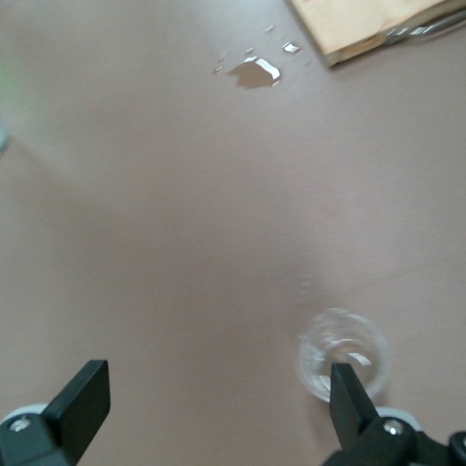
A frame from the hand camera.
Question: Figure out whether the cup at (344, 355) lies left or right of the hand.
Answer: right

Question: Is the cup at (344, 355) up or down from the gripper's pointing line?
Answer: down

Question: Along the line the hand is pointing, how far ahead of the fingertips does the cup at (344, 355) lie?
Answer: 3.5 inches

